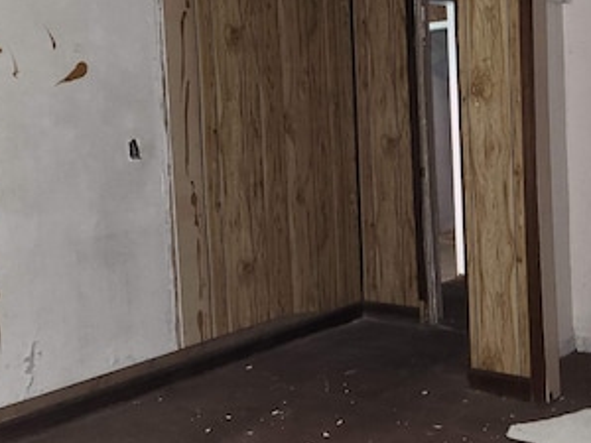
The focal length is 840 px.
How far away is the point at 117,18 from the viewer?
13.7 ft

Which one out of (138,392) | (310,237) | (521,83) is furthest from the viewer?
(310,237)

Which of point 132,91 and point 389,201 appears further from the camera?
point 389,201

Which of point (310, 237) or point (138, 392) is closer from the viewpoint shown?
point (138, 392)

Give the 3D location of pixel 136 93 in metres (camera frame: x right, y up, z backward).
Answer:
(-0.81, 0.66, -4.30)

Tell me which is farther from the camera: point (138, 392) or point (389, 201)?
point (389, 201)

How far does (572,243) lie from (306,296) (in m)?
1.68

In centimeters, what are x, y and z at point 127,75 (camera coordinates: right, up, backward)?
(-85, 74, -425)

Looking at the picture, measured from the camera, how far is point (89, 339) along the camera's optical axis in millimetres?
4158

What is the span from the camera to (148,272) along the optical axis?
4.42 metres

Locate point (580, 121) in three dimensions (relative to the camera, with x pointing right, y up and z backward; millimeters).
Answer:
(1612, 567, -4625)

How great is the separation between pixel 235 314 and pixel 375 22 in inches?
82.4

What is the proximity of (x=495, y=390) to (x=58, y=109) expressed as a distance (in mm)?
2465

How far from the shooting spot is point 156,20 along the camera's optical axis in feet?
14.4

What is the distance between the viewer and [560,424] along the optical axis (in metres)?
3.66

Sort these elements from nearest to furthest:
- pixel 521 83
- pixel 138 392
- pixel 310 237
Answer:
pixel 521 83 → pixel 138 392 → pixel 310 237

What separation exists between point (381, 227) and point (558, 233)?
1337mm

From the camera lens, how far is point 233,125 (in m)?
4.83

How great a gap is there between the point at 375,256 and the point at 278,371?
1.31 meters

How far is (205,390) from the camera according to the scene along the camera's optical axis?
4.45m

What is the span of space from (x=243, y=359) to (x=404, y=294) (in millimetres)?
1230

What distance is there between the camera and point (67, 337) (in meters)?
4.07

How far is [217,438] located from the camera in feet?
12.4
